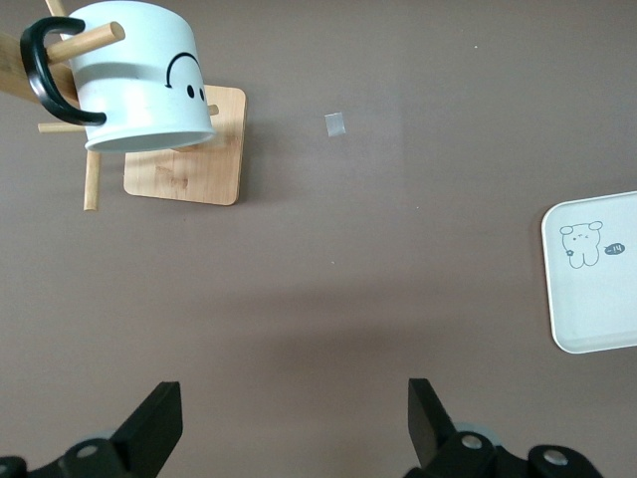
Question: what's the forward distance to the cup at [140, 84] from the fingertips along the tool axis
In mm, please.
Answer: 105 millimeters

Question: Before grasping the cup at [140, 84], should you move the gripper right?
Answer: no

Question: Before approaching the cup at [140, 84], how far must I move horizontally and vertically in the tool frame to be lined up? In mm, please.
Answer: left: 110 millimeters, up: 160 millimeters

